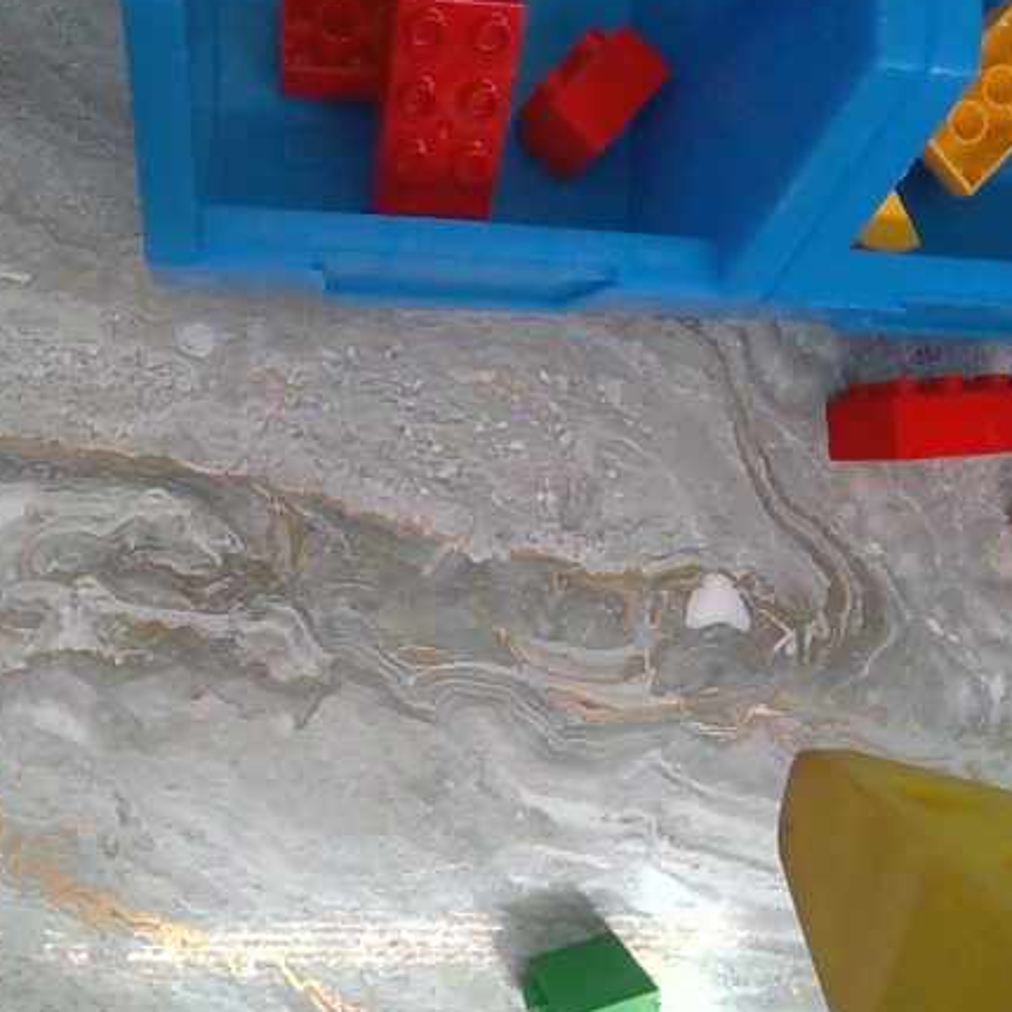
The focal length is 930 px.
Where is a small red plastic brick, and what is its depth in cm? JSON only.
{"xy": [954, 417], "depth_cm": 26.8}
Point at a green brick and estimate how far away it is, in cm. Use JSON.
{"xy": [587, 982], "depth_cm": 26.4}
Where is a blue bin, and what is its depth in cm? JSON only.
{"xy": [817, 22], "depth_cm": 19.5}
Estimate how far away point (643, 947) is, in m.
0.286
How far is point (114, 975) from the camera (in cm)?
26.3
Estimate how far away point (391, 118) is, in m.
0.237
